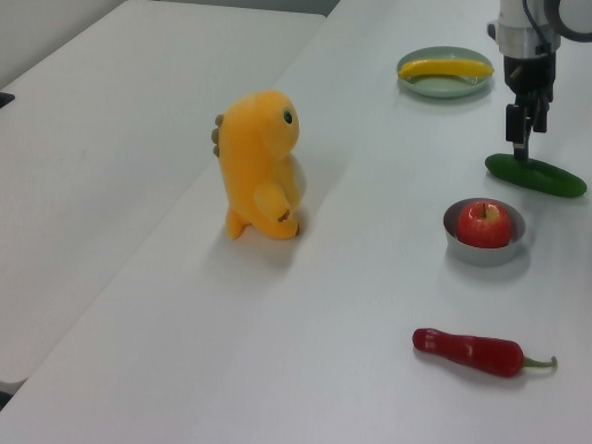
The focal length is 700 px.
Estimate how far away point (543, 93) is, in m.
1.092
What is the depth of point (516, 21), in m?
0.999
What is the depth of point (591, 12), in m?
0.867
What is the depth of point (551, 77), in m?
1.050
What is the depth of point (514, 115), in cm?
105.1
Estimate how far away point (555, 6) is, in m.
0.890
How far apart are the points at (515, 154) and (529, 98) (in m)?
0.094
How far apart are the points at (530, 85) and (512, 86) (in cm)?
3.0
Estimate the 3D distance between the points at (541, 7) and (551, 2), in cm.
8.8
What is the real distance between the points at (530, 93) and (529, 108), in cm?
2.3
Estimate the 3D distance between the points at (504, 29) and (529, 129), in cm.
16.2
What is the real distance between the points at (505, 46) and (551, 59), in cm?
7.0
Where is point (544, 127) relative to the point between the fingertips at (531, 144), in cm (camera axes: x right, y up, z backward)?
2.7, 2.9, -2.0
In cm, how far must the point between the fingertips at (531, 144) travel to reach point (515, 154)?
5.9
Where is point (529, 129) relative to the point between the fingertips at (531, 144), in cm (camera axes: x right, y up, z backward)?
-2.3, 2.0, 6.4
